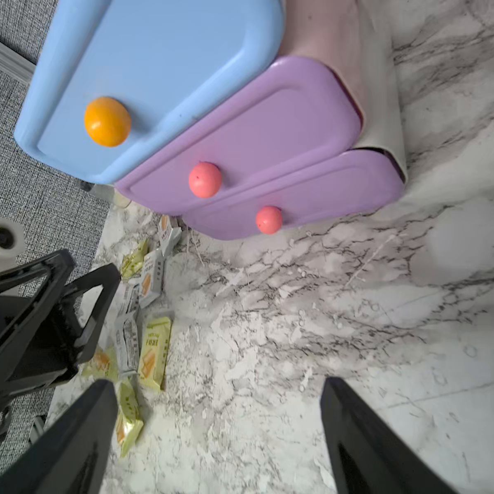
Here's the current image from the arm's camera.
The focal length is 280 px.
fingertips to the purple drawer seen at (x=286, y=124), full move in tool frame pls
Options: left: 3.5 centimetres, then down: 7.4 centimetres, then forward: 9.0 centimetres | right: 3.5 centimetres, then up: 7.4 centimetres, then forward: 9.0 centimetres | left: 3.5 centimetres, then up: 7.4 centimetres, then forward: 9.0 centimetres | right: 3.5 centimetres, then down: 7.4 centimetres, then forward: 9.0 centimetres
right: 3.5 centimetres, then up: 7.4 centimetres, then forward: 9.0 centimetres
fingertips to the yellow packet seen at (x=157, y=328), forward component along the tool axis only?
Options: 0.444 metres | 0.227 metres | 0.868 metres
0.227 metres
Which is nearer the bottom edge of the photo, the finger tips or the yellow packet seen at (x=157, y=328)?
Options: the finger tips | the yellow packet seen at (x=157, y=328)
the finger tips
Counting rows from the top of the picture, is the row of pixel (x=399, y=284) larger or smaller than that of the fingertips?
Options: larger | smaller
smaller
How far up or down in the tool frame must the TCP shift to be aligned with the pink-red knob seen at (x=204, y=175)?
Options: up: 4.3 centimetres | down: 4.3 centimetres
up: 4.3 centimetres
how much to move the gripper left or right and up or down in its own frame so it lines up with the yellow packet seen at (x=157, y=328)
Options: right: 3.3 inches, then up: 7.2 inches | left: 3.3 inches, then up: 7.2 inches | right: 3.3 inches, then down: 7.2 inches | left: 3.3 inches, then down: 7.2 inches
left: 3.3 inches, then down: 7.2 inches
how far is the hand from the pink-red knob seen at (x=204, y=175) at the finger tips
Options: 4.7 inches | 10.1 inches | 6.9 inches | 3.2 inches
4.7 inches
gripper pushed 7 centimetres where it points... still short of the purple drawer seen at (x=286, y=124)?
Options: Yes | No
Yes
